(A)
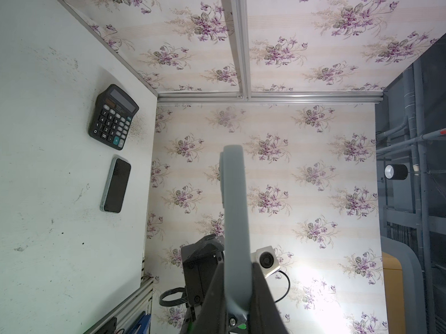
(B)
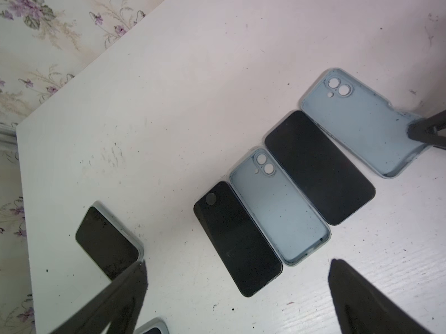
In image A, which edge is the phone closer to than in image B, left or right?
Left
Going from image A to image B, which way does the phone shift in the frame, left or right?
Right
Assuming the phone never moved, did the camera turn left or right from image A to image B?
Left
